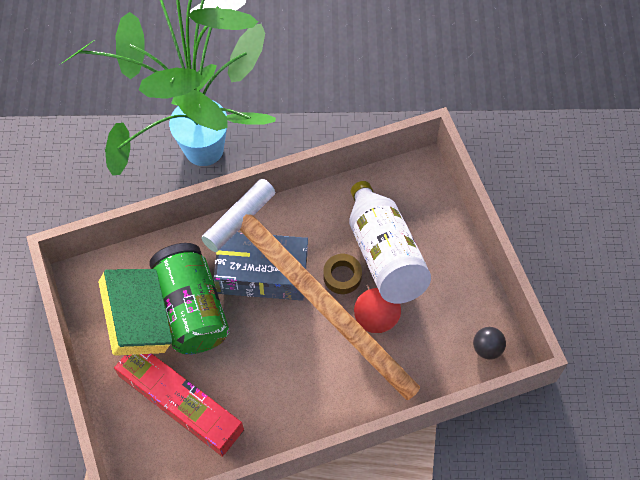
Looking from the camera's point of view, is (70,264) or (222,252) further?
(70,264)

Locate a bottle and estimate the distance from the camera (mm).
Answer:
(387, 246), 1350 mm

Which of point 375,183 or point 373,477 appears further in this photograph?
point 375,183

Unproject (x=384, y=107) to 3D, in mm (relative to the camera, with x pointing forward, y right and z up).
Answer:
(2405, 147, 302)

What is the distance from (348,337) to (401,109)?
1157 millimetres

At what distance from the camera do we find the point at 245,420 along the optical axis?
4.467 feet

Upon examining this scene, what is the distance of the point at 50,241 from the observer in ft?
4.61

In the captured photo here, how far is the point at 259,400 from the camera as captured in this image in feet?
4.50

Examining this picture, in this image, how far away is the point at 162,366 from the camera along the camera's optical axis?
4.437 feet

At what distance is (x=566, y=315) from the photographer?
1.43 m

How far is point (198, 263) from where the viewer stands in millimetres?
1385

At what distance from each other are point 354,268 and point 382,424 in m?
0.24

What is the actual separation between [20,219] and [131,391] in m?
0.31

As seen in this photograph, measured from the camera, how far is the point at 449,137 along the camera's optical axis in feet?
4.80

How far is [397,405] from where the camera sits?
136.9cm

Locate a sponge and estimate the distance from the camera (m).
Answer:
(134, 311), 1.330 m

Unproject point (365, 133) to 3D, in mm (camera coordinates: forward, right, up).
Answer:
(1461, 63, 148)

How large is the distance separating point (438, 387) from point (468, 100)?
116.7 centimetres

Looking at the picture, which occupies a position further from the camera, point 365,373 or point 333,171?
point 333,171
